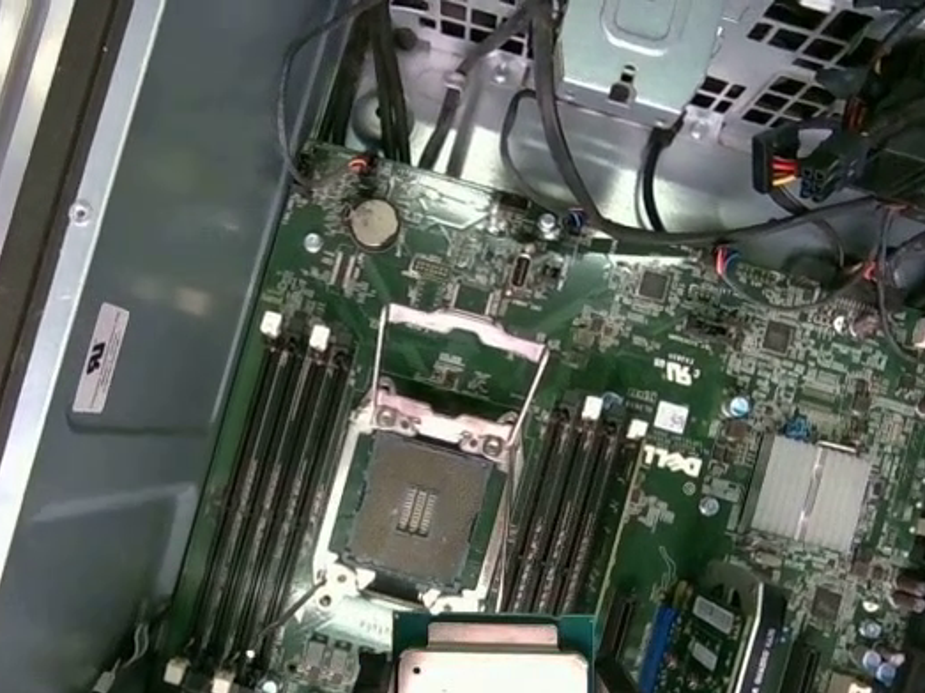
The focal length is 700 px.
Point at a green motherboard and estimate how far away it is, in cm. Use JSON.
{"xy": [492, 414], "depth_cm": 30.1}
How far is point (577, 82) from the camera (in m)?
0.221
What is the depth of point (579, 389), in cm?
30.2
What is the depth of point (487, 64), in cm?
31.5
